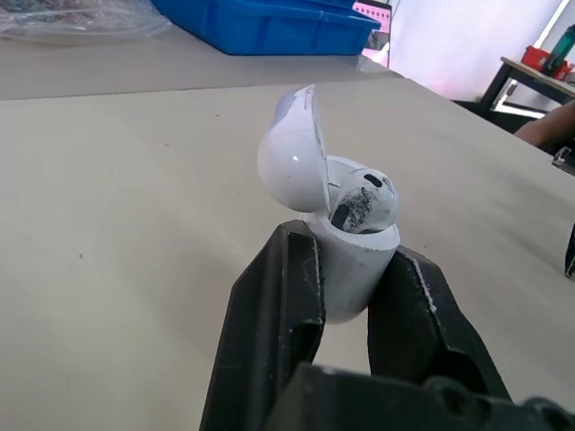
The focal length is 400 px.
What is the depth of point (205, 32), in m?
0.45
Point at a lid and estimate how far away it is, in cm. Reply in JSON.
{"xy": [293, 165], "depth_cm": 7.0}
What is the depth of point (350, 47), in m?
0.65
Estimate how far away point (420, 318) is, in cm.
7.0
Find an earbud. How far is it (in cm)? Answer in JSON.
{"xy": [366, 203], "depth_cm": 7.7}
